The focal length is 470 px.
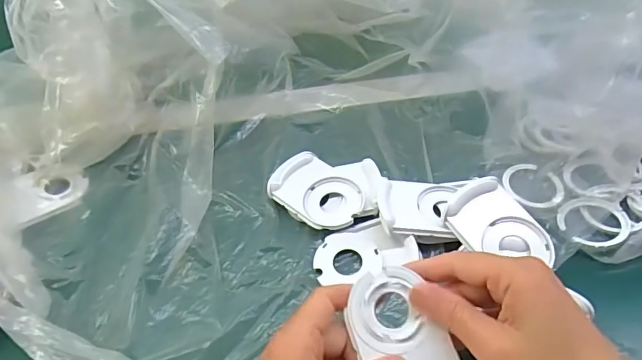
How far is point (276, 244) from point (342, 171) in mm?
90

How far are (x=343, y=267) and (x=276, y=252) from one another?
55 mm

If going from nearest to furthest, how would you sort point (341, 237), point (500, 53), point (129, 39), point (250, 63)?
point (341, 237), point (250, 63), point (129, 39), point (500, 53)

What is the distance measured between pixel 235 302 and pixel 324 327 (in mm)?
108

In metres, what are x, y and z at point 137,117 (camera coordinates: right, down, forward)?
(-0.186, -0.064, 0.474)

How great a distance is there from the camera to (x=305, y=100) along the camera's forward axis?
50.1cm

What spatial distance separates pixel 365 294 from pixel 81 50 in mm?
292

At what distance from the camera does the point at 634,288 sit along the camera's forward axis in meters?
0.349

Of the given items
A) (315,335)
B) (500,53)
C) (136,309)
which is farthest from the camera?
(500,53)

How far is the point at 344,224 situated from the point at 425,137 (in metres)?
0.138

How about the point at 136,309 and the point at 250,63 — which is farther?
the point at 250,63

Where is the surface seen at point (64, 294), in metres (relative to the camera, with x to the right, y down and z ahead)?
(-0.194, 0.087, 0.353)

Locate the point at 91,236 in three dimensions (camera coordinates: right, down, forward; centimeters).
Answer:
(-19.3, 4.7, 39.2)

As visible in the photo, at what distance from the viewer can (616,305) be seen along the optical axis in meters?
0.343

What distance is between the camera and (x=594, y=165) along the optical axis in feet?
1.349

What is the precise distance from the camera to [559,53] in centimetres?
48.4

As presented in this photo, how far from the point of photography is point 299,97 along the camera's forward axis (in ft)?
1.635

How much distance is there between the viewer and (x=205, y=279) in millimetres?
369

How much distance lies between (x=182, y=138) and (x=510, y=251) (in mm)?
297

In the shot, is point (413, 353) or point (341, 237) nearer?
point (413, 353)

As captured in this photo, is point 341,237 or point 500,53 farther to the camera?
point 500,53

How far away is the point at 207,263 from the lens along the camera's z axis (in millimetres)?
378

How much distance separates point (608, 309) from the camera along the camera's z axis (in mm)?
342
